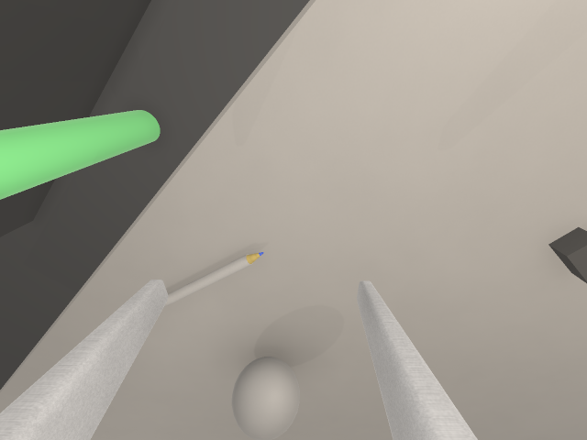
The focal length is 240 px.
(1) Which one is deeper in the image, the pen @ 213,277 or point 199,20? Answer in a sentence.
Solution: Between point 199,20 and the pen @ 213,277, the one lying at greater depth is point 199,20.
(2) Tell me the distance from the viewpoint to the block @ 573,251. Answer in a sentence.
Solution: The block @ 573,251 has a depth from the camera of 0.134 m.
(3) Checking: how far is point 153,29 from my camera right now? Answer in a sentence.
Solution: From the lens, point 153,29 is about 0.589 m away.
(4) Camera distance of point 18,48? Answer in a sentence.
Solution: Relative to the camera, point 18,48 sits at a depth of 0.403 m.
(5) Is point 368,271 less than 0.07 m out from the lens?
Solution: no
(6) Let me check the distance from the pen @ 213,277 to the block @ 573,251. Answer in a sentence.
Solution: The straight-line distance between the pen @ 213,277 and the block @ 573,251 is 0.212 m.
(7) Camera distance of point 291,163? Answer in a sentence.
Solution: As far as I can tell, point 291,163 is 0.125 m from the camera.
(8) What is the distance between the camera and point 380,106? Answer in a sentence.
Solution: Looking through the camera, point 380,106 is about 0.111 m away.
